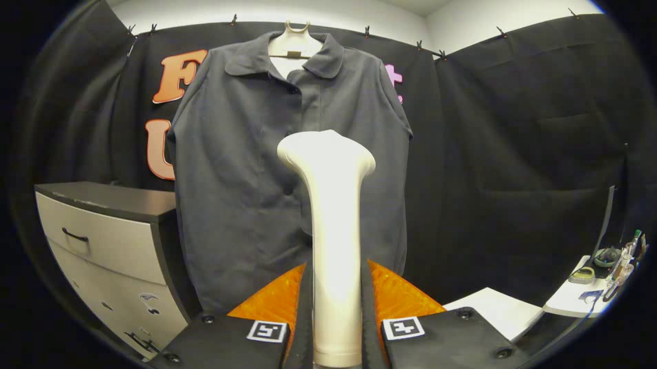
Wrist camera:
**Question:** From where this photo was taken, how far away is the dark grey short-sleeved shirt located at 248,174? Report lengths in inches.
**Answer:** 13.7

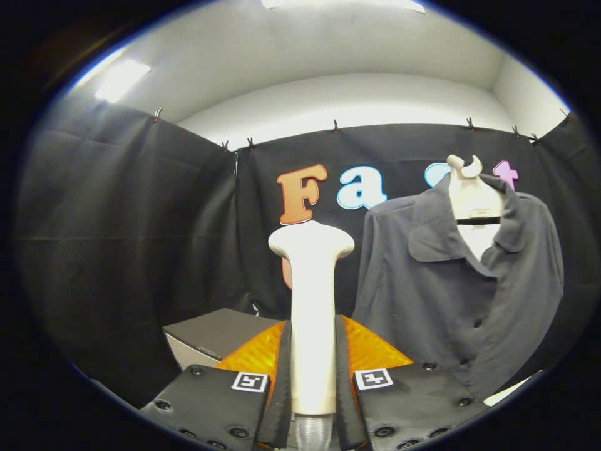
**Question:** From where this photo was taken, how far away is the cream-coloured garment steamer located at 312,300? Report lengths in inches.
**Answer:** 5.1

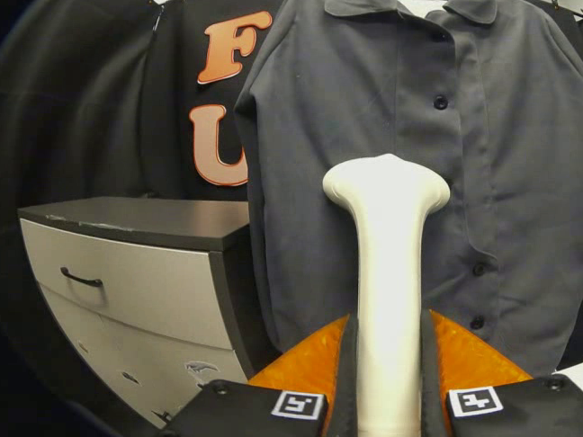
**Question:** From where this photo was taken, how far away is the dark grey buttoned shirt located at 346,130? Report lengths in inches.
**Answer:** 10.8

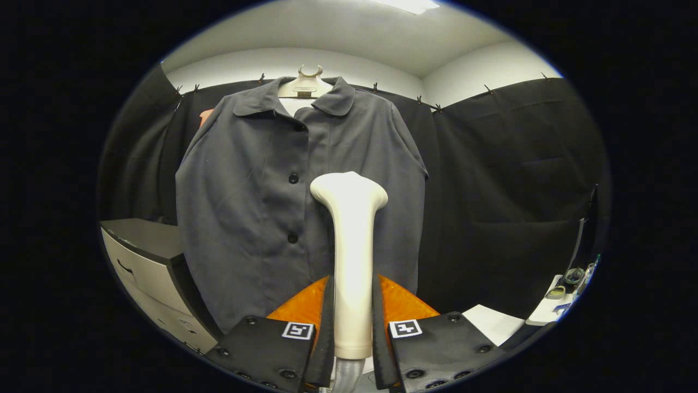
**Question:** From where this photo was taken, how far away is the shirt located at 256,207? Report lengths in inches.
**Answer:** 9.1

